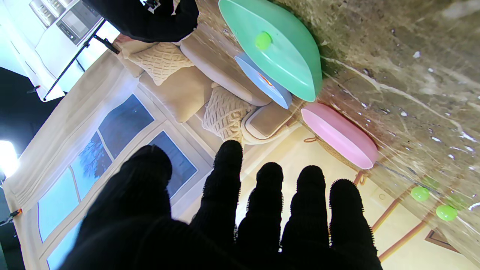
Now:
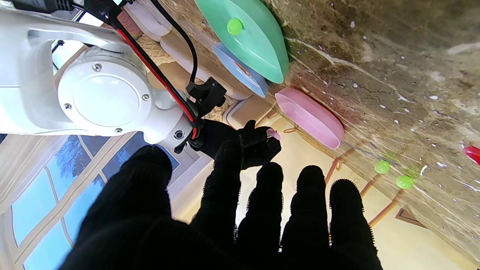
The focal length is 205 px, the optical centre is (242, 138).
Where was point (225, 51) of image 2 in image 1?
[248, 62]
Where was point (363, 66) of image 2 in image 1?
[419, 98]
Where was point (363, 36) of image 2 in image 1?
[428, 68]
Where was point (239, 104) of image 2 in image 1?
[258, 111]
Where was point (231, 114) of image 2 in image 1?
[250, 120]
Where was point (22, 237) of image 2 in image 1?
[47, 233]
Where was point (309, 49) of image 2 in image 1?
[349, 71]
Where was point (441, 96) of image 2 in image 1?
out of view
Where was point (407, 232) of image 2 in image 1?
[439, 255]
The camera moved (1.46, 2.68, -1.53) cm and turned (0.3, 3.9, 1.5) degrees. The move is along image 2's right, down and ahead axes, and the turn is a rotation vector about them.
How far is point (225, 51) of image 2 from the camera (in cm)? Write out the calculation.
Match in image 1: (248, 62)
Lens distortion: small
With the camera's turn undone = (248, 62) rotated by (-0.3, -3.9, -1.5) degrees = (232, 63)
Parallax in y = 63 - 51 = 12 px
Pixels from centre = 63 - 138 = -75 px
Depth = (focal length × move down - pixels from centre × move ahead) / parallax = (205 × 2.68 - (-75) × (-1.53)) / 12 = (549.4 - 114.75) / 12 = 434.65 / 12 = 36.2 cm
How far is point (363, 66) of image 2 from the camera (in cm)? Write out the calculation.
Match in image 1: (419, 98)
Lens distortion: small
With the camera's turn undone = (419, 98) rotated by (-0.3, -3.9, -1.5) degrees = (395, 97)
Parallax in x = 395 - 363 = 32 px
Pixels from centre = 395 - 242 = 153 px
Depth = (focal length × move right - pixels from centre × move ahead) / parallax = (205 × 1.46 - 153 × (-1.53)) / 32 = (299.3 - (-234.09)) / 32 = 533.39 / 32 = 16.7 cm
